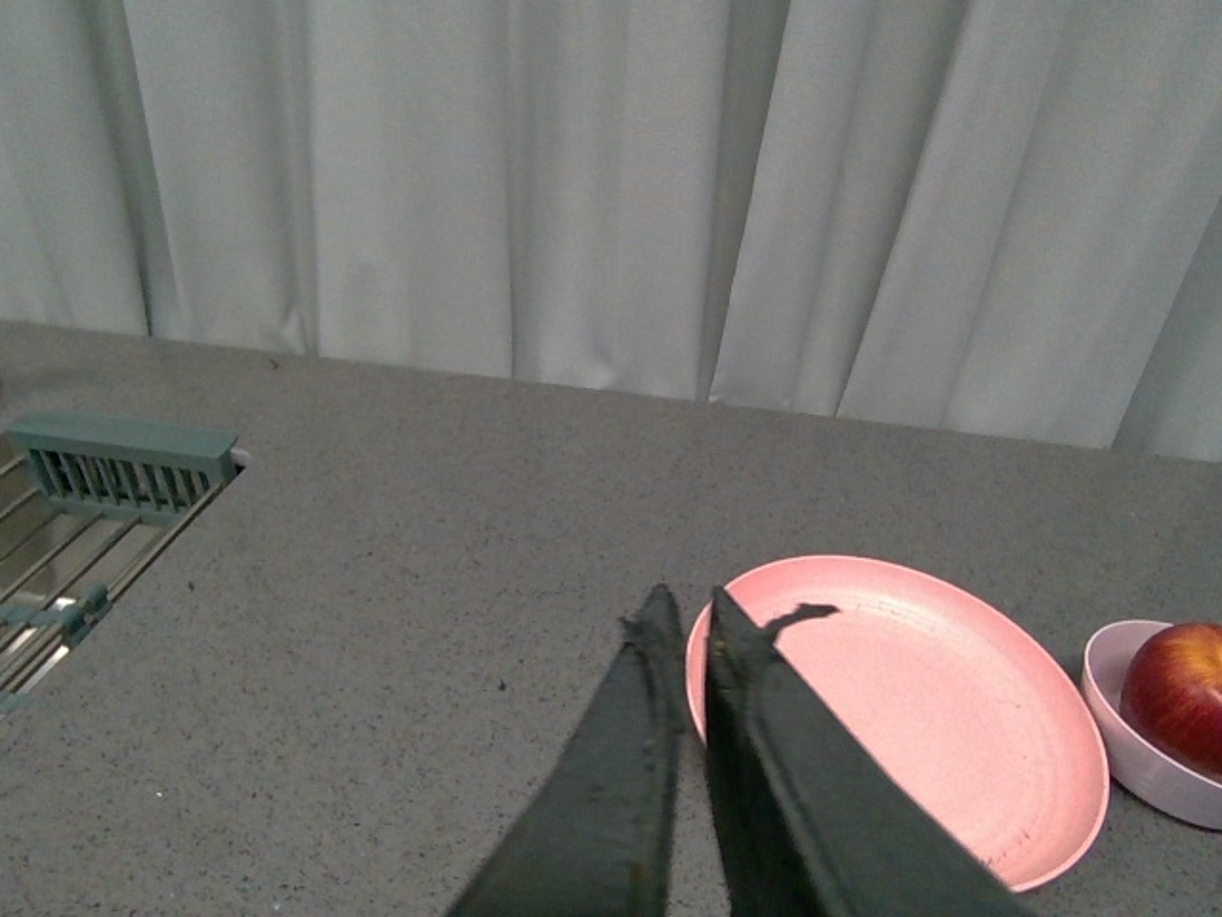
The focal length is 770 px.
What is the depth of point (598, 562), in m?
0.550
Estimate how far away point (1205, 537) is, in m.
0.627
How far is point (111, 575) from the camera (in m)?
0.599
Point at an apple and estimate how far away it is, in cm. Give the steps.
Location: (1173, 679)
Opposite edges: (1171, 627), (1171, 757)
Size in pixels = 757 - 627 = 130 px
Physical size ≈ 6.9 cm
Distance from the camera = focal length · physical size / size in pixels = 770 · 6.9 / 130 = 40.9 cm
